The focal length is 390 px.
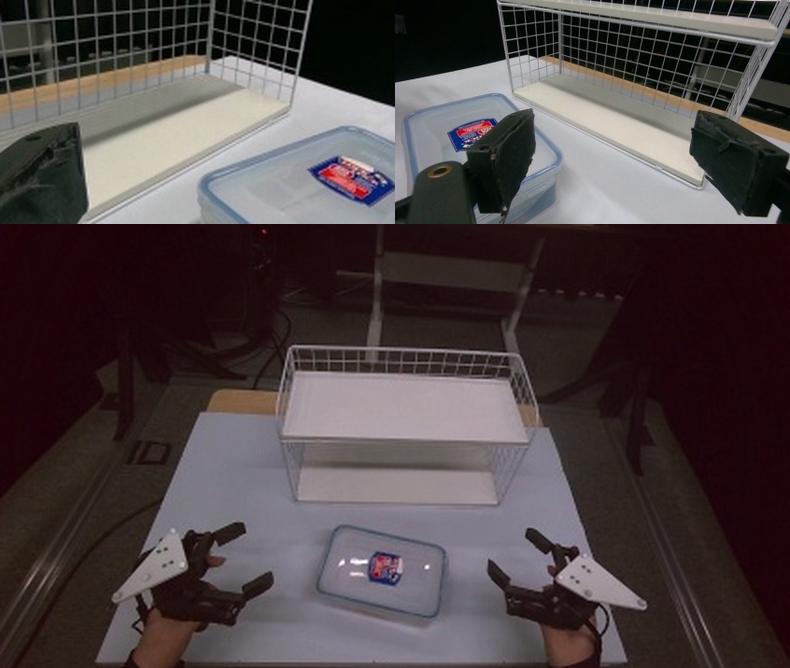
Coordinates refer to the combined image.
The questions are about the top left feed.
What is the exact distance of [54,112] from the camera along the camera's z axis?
47.0cm

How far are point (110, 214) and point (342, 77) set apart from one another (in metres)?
0.688

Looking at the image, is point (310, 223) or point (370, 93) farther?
point (370, 93)

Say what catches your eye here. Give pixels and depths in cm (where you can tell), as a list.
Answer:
- box [324,215]: 22.6 cm
- rack [93,48]

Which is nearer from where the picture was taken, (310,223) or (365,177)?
(310,223)

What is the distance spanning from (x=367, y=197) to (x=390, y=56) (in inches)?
24.79

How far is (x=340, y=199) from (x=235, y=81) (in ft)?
1.296

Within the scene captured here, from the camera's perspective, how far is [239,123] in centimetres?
46.1

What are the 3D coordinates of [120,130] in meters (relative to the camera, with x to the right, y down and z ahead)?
(-0.081, 0.020, 0.421)

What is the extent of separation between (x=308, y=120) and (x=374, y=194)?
0.286 metres

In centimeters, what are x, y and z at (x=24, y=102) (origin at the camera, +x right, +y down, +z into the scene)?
(-21.0, -1.1, 49.0)

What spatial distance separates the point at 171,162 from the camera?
370 mm

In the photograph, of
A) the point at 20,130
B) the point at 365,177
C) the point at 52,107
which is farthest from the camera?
the point at 52,107

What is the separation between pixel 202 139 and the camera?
16.40 inches

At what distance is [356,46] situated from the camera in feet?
2.683

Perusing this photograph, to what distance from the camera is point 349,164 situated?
280 mm

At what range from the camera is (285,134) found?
47.7 cm

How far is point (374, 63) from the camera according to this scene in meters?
0.799
